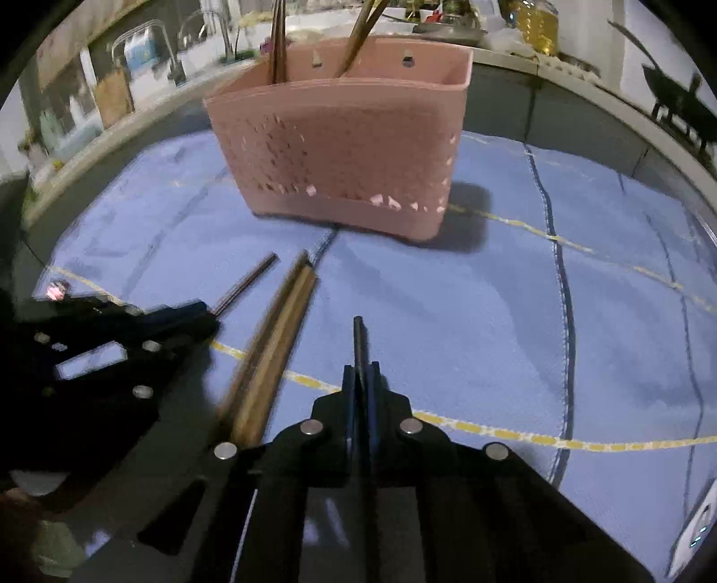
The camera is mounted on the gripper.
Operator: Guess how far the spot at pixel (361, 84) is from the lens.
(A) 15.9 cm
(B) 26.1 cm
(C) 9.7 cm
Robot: C
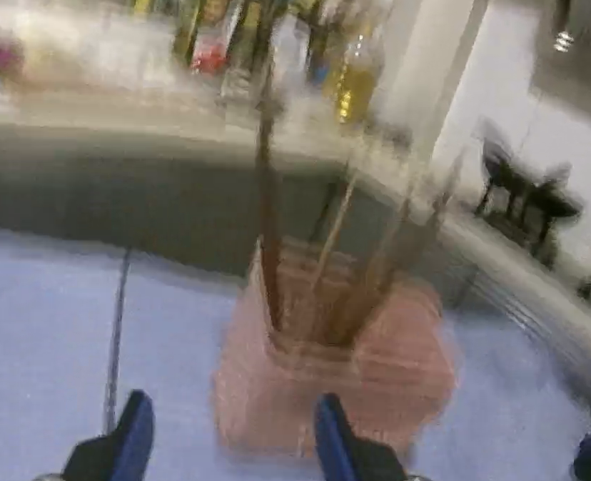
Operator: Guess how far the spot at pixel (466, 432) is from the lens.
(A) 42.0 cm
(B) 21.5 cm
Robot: A
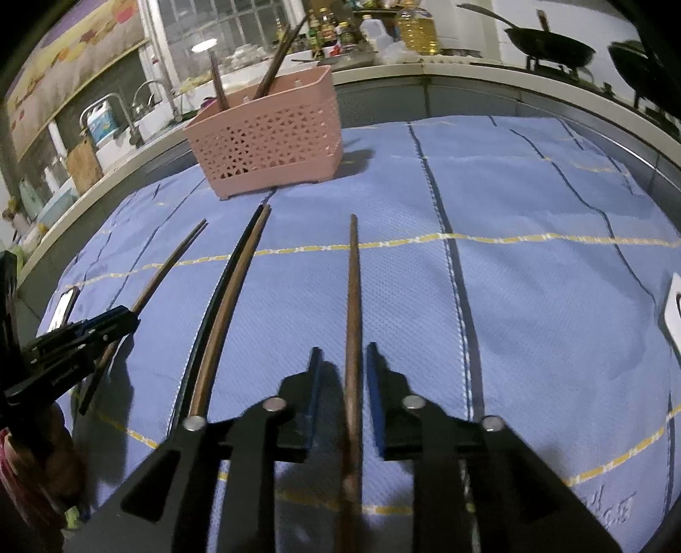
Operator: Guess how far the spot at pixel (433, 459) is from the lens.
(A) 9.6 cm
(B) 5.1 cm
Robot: B
